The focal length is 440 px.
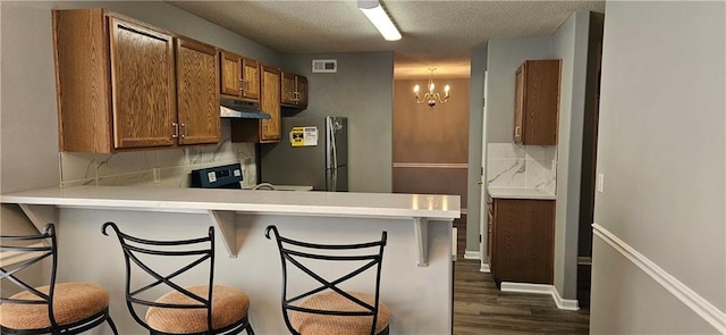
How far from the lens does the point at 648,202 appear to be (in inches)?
75.9

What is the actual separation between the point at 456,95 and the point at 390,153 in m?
3.16

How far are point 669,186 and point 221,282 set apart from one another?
209cm

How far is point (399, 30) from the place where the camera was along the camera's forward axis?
4043 millimetres

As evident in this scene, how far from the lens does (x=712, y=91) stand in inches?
57.4

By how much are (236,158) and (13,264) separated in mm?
2377

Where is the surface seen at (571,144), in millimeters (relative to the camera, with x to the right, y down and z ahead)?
(1699, -185, 3561)

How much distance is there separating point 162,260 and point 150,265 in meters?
0.07

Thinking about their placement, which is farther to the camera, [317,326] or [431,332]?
[431,332]

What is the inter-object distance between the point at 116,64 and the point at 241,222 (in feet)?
3.53

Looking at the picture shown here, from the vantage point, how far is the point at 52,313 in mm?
1747

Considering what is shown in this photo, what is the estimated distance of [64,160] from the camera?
7.86 ft

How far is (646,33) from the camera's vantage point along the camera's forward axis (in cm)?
202

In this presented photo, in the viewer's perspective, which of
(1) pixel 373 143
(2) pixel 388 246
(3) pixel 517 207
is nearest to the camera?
(2) pixel 388 246

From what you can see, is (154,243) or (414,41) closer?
(154,243)

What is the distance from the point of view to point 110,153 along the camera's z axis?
8.21ft

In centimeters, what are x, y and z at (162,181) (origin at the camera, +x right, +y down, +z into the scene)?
(-148, 10, 323)

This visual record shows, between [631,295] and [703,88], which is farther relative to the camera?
[631,295]

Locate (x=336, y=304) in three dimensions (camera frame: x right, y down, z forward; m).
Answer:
(-0.11, 0.57, 1.80)

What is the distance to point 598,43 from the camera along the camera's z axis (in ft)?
12.7

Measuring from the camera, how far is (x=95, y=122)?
2312mm

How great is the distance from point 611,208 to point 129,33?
2.81 m

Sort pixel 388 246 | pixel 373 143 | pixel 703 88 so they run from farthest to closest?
pixel 373 143
pixel 388 246
pixel 703 88
